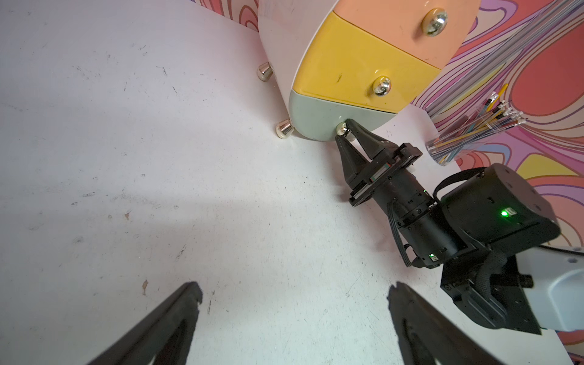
Is the grey-green bottom drawer at column 319, row 123 inside 17 inches of the manipulator's finger tips?
=> Yes
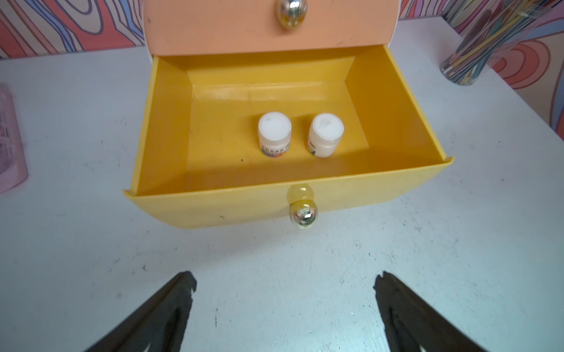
Is the yellow drawer at column 213, row 210 inside 7 inches of the manipulator's finger tips?
=> Yes
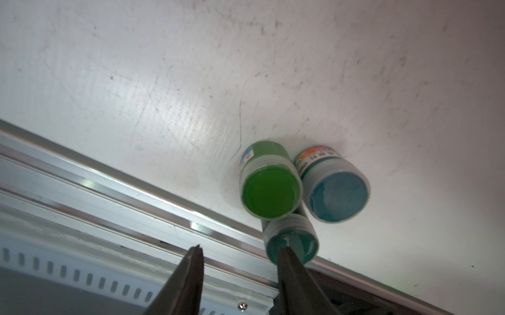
Is the aluminium rail at column 109, row 191 inside 2 inches of the manipulator's finger tips?
=> No
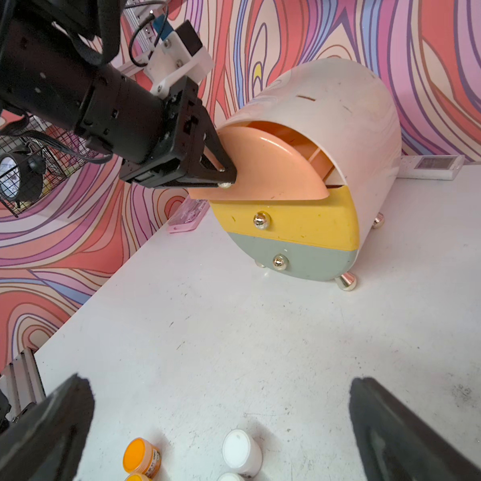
Is the peach drawer at column 270, row 166 inside 4.5 inches of the manipulator's finger tips?
=> No
